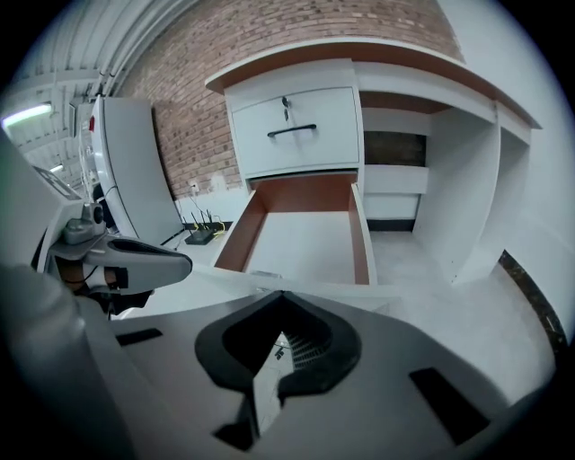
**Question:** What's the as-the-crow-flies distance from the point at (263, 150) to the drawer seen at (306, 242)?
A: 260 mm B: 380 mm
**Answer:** A: 260 mm

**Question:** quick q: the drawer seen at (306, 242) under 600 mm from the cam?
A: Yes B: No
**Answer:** A: Yes

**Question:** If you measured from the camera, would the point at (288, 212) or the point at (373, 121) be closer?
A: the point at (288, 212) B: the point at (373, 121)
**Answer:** A: the point at (288, 212)

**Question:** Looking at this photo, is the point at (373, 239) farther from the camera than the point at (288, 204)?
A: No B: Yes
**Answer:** B: Yes

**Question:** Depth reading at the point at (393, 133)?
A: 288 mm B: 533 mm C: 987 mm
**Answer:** B: 533 mm

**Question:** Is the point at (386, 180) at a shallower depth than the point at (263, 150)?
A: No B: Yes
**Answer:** A: No

